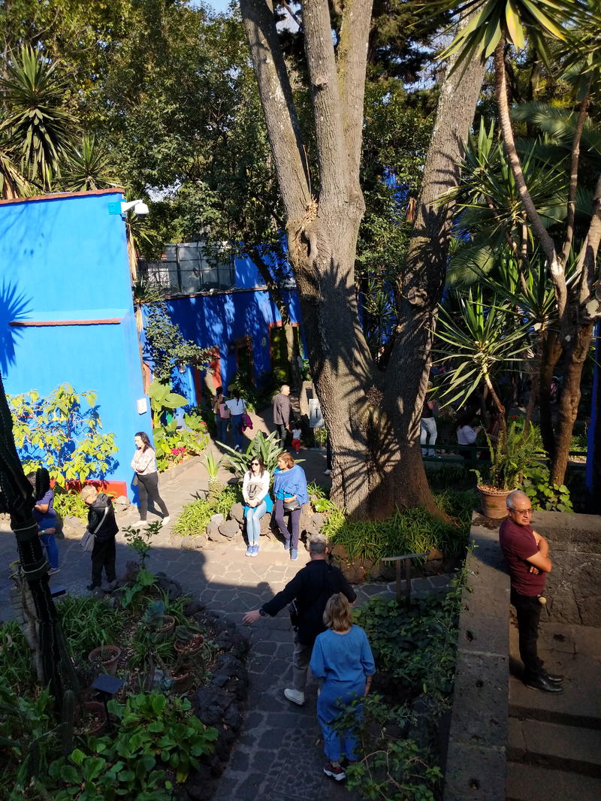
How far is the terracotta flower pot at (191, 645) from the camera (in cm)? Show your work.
Edge pixels: (174, 649), (204, 637)
Physical size ≈ 29.1 cm
Size in pixels = √((204 - 174)² + (649 - 637)²) = 32 px
Focal length ≈ 620 px
Depth = focal length × physical size / size in pixels = 620 × 29.1 / 32 = 563.8 cm
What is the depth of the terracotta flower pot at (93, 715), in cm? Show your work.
Edge pixels: (92, 700), (95, 734)
Physical size ≈ 26.5 cm
Size in pixels = √((95 - 92)² + (734 - 700)²) = 34 px
Depth = focal length × physical size / size in pixels = 620 × 26.5 / 34 = 483.2 cm
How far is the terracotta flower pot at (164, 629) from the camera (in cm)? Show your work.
Edge pixels: (164, 614), (164, 639)
Physical size ≈ 23.0 cm
Size in pixels = 639 - 614 = 25 px
Depth = focal length × physical size / size in pixels = 620 × 23.0 / 25 = 570.4 cm
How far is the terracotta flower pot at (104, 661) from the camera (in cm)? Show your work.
Edge pixels: (87, 658), (120, 658)
Physical size ≈ 28.8 cm
Size in pixels = 120 - 87 = 33 px
Depth = focal length × physical size / size in pixels = 620 × 28.8 / 33 = 541.1 cm
